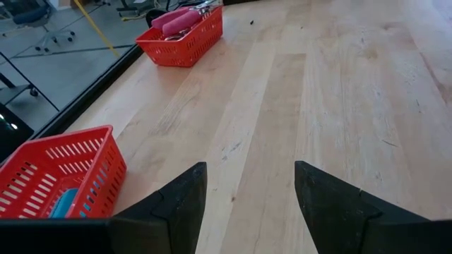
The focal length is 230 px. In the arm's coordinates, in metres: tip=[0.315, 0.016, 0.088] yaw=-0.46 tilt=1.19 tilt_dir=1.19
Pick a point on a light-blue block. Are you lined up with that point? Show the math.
Light-blue block: at (63, 203)
Going straight down, the gripper lands at: (266, 246)
Error right in the image ≈ -0.188 m
Error up in the image ≈ 0.046 m
Image right, in the arm's axes = (cos(yaw), sin(yaw)) = (cos(-0.46), sin(-0.46)) = (0.896, -0.444)
Image up, in the arm's axes = (-sin(yaw), cos(yaw)) = (0.444, 0.896)
Move = error right · image right + error up · image up = -0.188 · (0.896, -0.444) + 0.046 · (0.444, 0.896) = (-0.148, 0.125) m
New position = tip + move = (0.315, 0.016) + (-0.148, 0.125) = (0.167, 0.141) m
Distance to move = √((-0.148)² + 0.125²) = 0.194 m
Lined up (within 0.02 m)? 0.194 ≥ 0.02, so no
